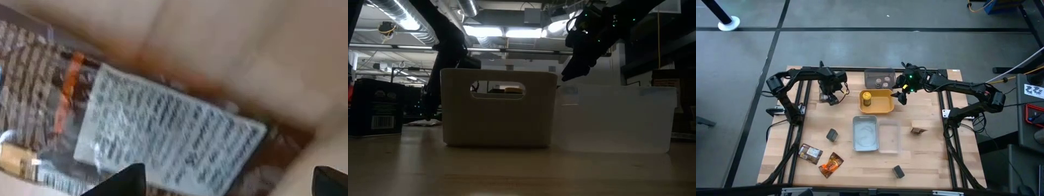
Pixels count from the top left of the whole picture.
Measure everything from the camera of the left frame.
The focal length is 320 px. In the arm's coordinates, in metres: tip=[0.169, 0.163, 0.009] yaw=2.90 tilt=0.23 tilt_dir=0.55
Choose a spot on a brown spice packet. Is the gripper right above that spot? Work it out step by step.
Brown spice packet: at (111, 137)
Spot straight below the gripper: (227, 147)
Gap right in the image ≈ -0.048 m
Gap up in the image ≈ 0.001 m
Image right, in the arm's axes = (cos(yaw), sin(yaw)) = (cos(2.90), sin(2.90)) = (-0.971, 0.239)
Image up, in the arm's axes = (-sin(yaw), cos(yaw)) = (-0.239, -0.971)
Move = gap right × image right + gap up × image up = -0.048 × (-0.971, 0.239) + 0.001 × (-0.239, -0.971) = (0.046, -0.012) m
Goal = tip + move = (0.169, 0.163) + (0.046, -0.012) = (0.215, 0.151) m
Distance to move = √(0.046² + (-0.012)²) = 0.048 m
Lined up (within 0.02 m)? 0.048 ≥ 0.02, so no
